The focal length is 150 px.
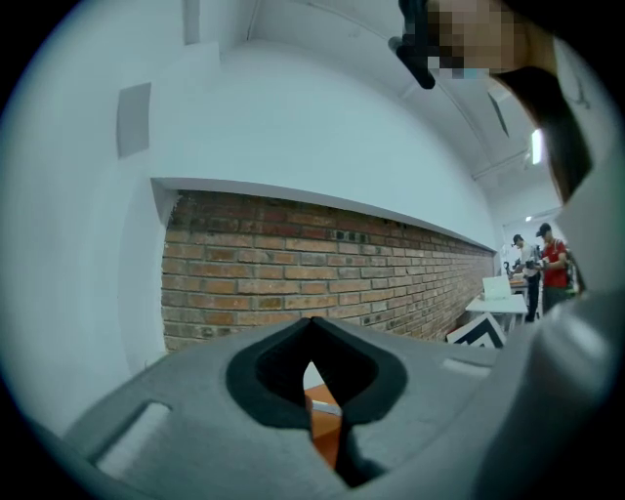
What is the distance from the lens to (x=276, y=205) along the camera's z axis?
1.957ft

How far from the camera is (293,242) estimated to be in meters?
0.599

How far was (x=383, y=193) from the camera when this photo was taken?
0.629 metres

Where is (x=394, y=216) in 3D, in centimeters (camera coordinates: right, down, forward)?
(42.1, -16.2, 69.7)

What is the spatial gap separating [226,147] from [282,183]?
0.787ft

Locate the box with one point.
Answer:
(325, 430)

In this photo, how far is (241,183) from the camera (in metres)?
0.426

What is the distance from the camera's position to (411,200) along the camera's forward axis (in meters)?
0.716

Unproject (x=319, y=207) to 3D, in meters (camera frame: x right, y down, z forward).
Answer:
(0.034, -0.186, 0.666)

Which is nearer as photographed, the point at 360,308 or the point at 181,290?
the point at 181,290

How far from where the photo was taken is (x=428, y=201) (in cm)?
79.7

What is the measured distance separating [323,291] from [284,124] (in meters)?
0.722

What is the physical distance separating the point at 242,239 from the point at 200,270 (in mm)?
195

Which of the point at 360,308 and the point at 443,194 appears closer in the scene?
the point at 360,308

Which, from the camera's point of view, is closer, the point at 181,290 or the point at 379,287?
the point at 181,290

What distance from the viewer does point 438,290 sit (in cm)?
95.1

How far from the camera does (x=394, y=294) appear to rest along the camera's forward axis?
29.66 inches

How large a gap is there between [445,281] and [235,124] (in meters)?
1.743
